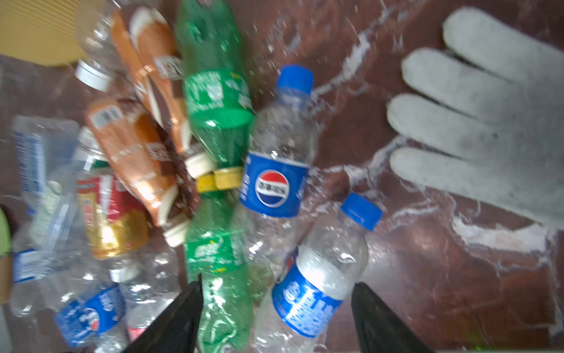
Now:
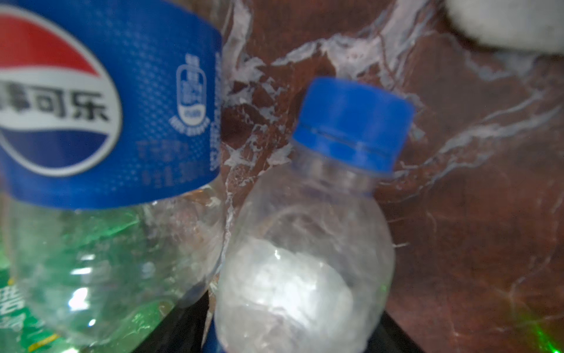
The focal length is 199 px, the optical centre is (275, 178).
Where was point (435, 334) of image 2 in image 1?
[398, 316]
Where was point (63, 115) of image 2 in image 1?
[276, 192]
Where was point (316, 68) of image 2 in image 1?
[341, 175]
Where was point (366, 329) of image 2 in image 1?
[353, 279]
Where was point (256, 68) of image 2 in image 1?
[316, 171]
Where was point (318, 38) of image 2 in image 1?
[342, 164]
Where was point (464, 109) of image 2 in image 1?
[401, 200]
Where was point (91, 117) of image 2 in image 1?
[282, 193]
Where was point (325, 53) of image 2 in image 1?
[345, 171]
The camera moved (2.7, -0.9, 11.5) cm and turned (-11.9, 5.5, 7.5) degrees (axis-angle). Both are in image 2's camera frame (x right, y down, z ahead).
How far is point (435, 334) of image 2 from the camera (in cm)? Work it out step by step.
Same point in image 1: (398, 316)
Lens distortion: small, but non-square pixels can throw off triangulation
Depth ≈ 10.1 cm
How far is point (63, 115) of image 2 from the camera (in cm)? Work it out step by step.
Same point in image 1: (276, 192)
Lens distortion: small
Corrected for the turn = (276, 192) rotated by (11.9, -5.5, -7.5) degrees = (256, 152)
Shift in x = 256 − 63 = 193 px
Pixels from centre = 256 − 275 = -19 px
Depth = (focal length × move right − pixels from centre × move ahead) ÷ shift = (199 × 2.7 − (-19) × 11.5) ÷ 193 = (537.3 − (-218.5)) ÷ 193 = 755.8 ÷ 193 = 3.9 cm
